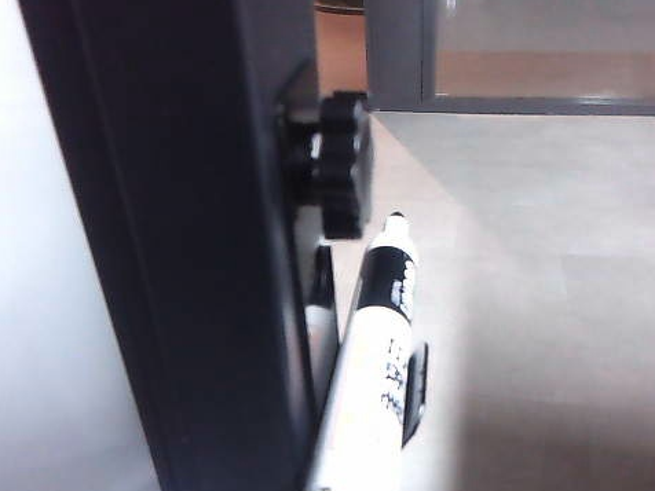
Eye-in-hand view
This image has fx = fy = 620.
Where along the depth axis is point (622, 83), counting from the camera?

2.65 m

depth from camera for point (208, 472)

0.11 m

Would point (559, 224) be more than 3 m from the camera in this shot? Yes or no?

No

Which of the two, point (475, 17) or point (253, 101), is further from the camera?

Point (475, 17)

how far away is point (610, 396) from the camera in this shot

1.28 m

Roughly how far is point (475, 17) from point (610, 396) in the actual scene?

1.86 m

